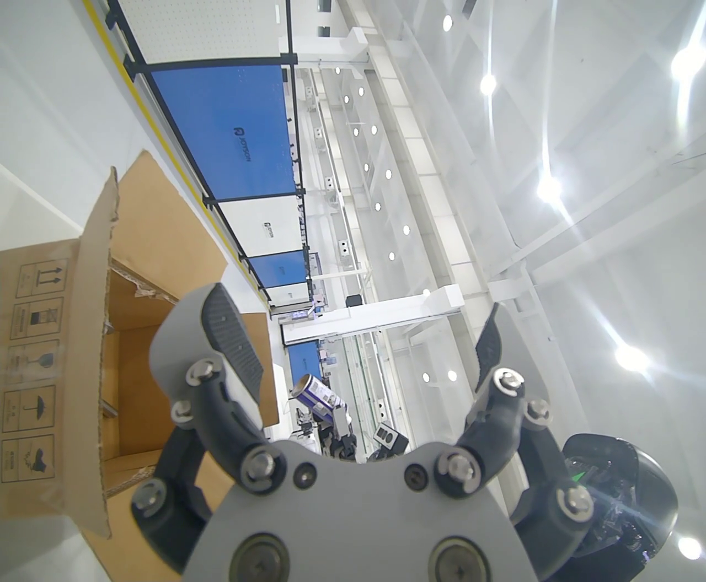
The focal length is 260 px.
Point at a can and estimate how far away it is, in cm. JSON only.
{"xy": [310, 391], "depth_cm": 42.9}
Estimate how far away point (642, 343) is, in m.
3.093
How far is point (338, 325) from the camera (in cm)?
607.3
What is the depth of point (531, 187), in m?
4.165
